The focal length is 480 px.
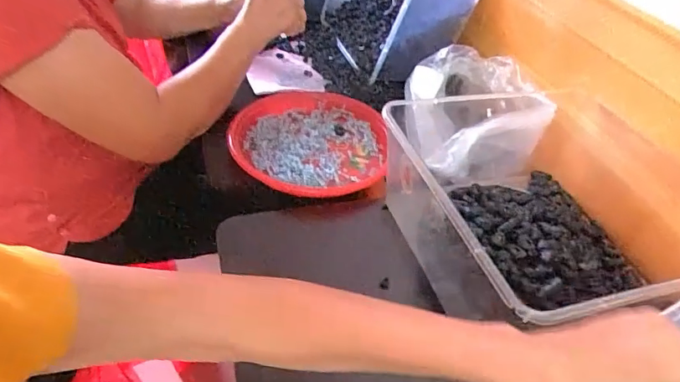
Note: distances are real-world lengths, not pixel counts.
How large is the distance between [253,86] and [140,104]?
0.219m

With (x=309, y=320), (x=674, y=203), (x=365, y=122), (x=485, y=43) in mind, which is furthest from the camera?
(x=485, y=43)

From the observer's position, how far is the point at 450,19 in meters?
0.834

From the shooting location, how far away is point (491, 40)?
832 millimetres

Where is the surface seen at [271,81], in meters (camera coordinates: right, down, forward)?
(-0.120, -0.192, 0.836)

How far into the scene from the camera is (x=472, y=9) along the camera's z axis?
0.810 m

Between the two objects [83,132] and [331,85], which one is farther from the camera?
[331,85]

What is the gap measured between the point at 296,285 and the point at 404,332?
84 millimetres

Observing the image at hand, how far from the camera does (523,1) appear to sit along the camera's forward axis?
74.6 centimetres

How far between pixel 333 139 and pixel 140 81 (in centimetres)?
28.0

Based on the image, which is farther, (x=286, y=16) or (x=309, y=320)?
(x=286, y=16)

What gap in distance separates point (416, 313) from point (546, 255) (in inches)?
10.31

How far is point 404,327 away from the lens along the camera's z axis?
1.005 feet

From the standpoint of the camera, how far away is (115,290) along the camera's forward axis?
29.4cm

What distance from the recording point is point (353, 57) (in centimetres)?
87.0

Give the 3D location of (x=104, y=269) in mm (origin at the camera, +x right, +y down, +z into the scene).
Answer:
(-146, 49, 296)

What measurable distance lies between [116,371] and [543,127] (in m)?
1.005

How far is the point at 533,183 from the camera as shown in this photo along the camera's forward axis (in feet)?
2.199

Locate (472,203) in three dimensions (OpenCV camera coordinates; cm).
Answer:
(17.4, 1.7, 62.5)

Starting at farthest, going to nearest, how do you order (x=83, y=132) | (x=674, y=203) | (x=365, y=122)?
(x=365, y=122) > (x=83, y=132) > (x=674, y=203)

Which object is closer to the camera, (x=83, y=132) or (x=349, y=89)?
(x=83, y=132)

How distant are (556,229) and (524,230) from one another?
0.150 feet

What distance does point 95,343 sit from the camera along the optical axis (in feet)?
0.953
